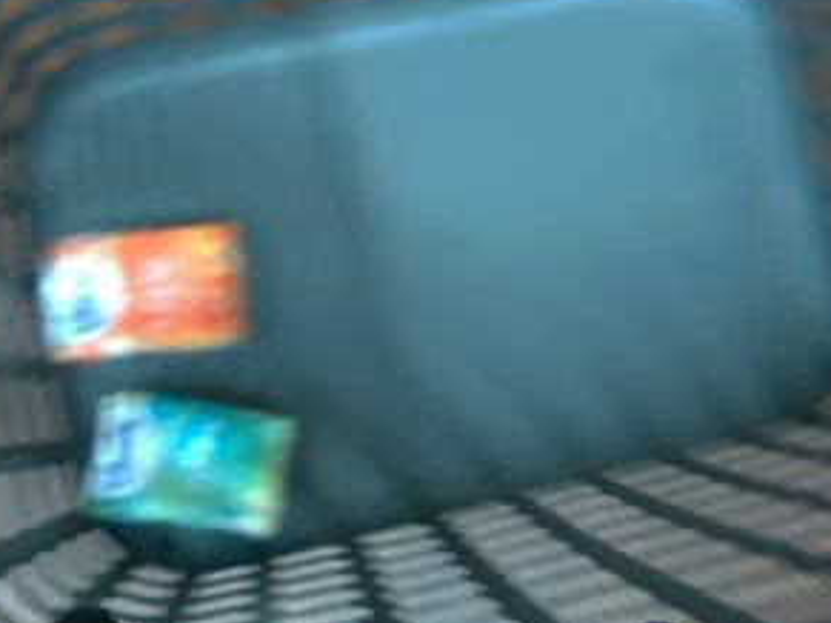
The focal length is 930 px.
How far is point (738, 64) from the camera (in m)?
0.45
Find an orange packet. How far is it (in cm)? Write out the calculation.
Position in the image: (135, 287)
Opposite edges: (41, 302), (240, 284)
Span in the image = √((240 - 41)² + (302 - 284)²) = 200 px
True span ≈ 8.1 cm
Distance from the camera = focal length × true span / span in the image = 930 × 8.1 / 200 = 37.7 cm
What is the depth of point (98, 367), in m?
0.39
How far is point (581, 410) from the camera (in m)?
0.42
